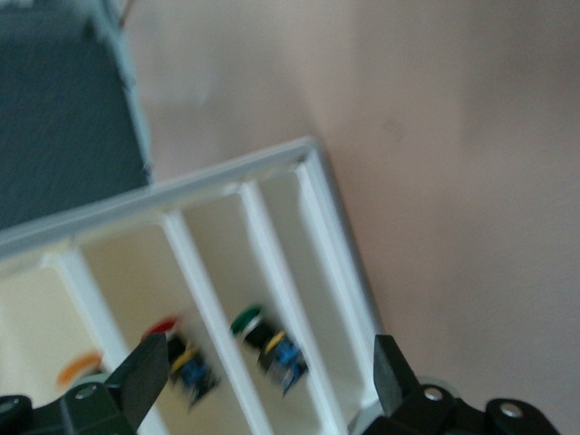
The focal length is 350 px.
pointing line of jaws within 3 centimeters of the green cap at <246, 318>
(Y/N) Answer: N
In a straight line, how far is the drawer fronts at <273, 254> from the fingertips in centimeters? Tell me briefly. Answer: 13.5 centimeters.
How far forward until the jaws are level with the green cap at <246, 318> in centimeters? Tell me briefly. Answer: Approximately 16.2 centimeters.
